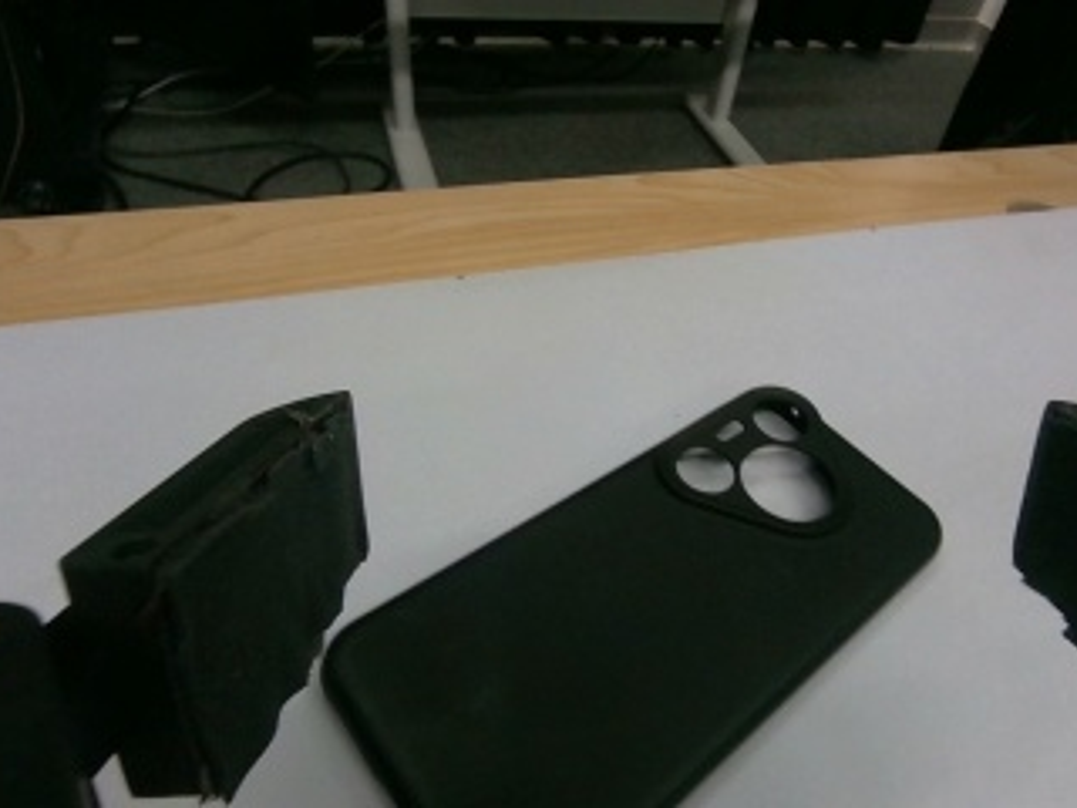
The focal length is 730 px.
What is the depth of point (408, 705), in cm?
15.9
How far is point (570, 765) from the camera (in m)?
0.155
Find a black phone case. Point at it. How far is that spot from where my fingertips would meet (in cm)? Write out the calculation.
Where the fingertips would meet: pixel (684, 453), depth ≈ 11.4 cm
Black phone case: pixel (570, 671), depth ≈ 16.9 cm
Forward = object depth - fingertip depth = 16.9 - 11.4 = 5.5 cm
Right of the fingertips ≈ -2.2 cm
Down from the fingertips ≈ 5.4 cm
Total distance = √(forward² + right² + down²) = √(5.5² + (-2.2)² + 5.4²) = 8.0 cm
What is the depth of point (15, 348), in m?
0.223
